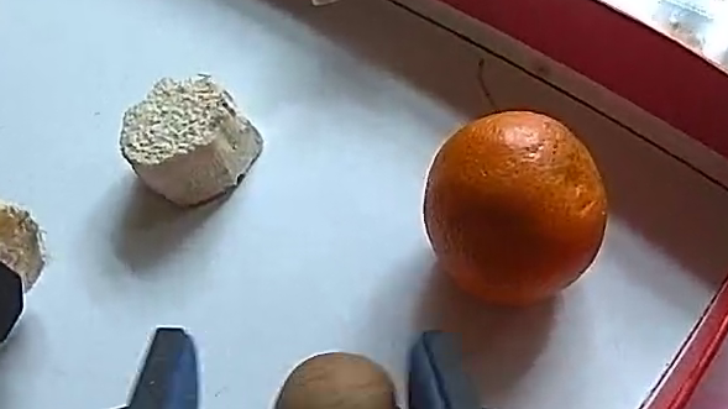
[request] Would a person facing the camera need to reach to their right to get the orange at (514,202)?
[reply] no
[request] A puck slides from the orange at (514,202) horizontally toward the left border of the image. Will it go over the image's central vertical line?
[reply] yes
